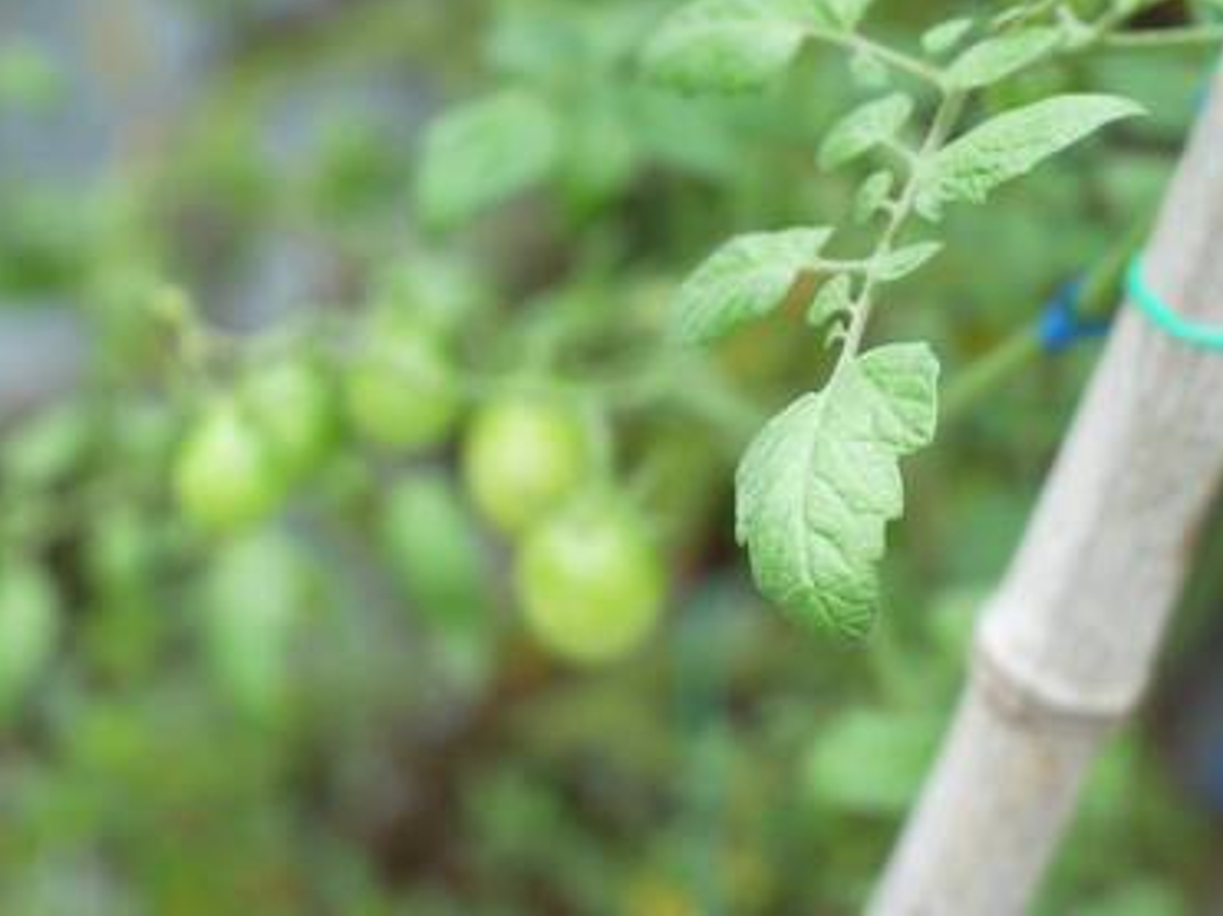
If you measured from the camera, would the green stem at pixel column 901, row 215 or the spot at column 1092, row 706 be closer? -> The green stem at pixel column 901, row 215.
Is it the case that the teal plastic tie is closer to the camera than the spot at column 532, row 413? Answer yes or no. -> Yes.
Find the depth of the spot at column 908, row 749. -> ~59.7 centimeters.
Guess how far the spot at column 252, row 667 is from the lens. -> ~68.9 centimeters.
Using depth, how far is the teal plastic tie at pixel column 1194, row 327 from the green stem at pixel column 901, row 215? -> ~6.3 centimeters.
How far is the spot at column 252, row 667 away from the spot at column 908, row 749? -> ~16.0 centimeters.
